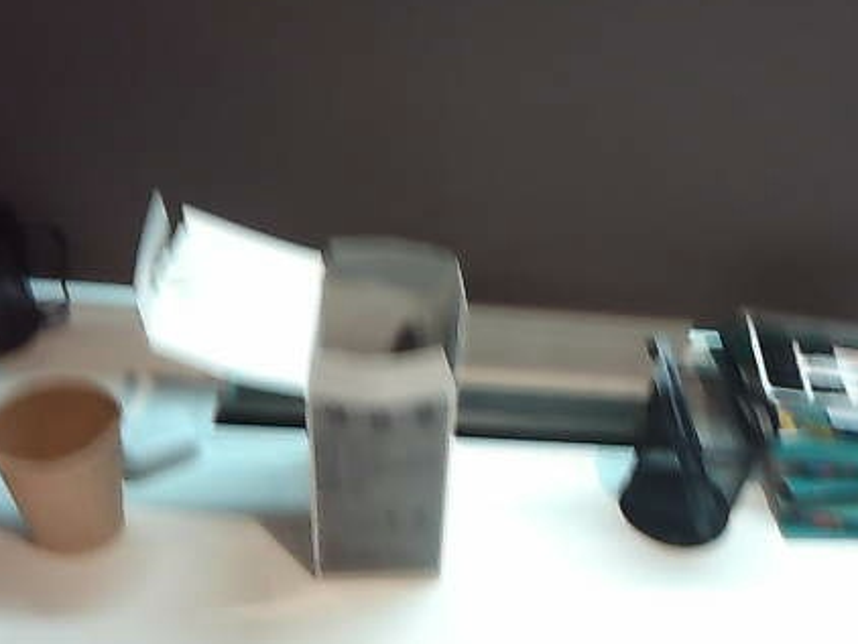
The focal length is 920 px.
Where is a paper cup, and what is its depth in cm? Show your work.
Position in the image: (49, 437)
Opposite edges: (49, 380), (55, 549)
Size in the image = √((55 - 49)² + (549 - 380)²) = 169 px
Physical size ≈ 10.3 cm
Depth = focal length · physical size / size in the image = 920 · 10.3 / 169 = 56.1 cm
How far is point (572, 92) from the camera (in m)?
0.64
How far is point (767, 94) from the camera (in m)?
0.65
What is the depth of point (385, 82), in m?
0.62
